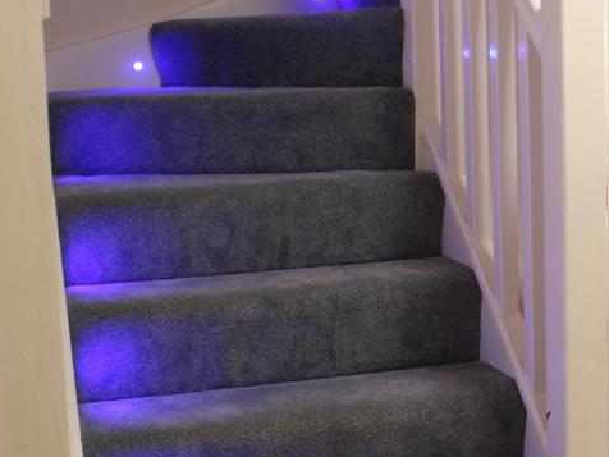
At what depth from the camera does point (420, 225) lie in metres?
2.59

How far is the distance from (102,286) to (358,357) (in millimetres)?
562

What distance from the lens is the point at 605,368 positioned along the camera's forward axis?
2.04 meters

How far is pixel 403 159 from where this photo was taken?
2.75m

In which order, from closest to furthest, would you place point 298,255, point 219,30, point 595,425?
point 595,425
point 298,255
point 219,30

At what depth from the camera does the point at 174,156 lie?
2762mm

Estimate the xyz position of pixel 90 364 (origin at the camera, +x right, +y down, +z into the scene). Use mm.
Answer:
(-417, 264, 2212)

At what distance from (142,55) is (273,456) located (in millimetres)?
1739

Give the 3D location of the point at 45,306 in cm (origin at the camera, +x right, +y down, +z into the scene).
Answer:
(-22, 7, 97)

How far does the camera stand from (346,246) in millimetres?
2542

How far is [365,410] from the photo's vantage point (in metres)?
2.15

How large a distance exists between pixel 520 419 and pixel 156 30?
1.76 metres

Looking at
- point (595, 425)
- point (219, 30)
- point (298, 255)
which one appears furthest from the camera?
point (219, 30)

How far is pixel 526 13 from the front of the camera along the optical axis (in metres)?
2.05

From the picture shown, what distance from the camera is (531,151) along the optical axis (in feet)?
6.92

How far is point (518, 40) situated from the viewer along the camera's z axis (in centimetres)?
216

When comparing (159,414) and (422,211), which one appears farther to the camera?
(422,211)

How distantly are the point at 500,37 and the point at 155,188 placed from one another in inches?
32.1

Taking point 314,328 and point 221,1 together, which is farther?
point 221,1

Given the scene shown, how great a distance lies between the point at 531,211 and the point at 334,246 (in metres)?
0.55

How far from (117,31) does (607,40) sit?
1911 millimetres

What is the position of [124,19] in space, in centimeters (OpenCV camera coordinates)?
(-56, -66, 349)
